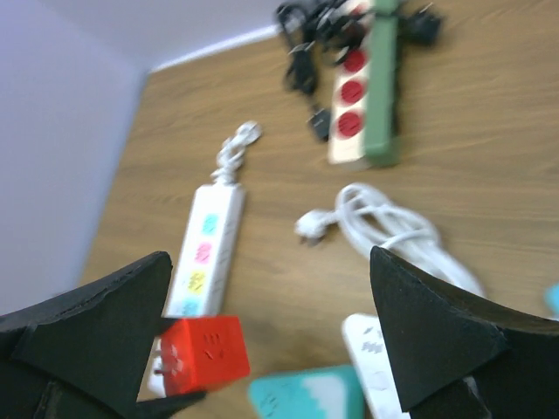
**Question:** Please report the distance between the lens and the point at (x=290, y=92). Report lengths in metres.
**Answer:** 0.530 m.

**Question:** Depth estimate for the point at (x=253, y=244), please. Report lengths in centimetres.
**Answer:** 48.1 cm.

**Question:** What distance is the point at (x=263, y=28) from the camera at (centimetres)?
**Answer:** 60.8 cm.

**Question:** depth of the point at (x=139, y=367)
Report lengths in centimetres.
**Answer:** 11.6 cm.

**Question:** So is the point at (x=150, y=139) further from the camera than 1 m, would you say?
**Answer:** No.

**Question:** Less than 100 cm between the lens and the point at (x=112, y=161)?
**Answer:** Yes.

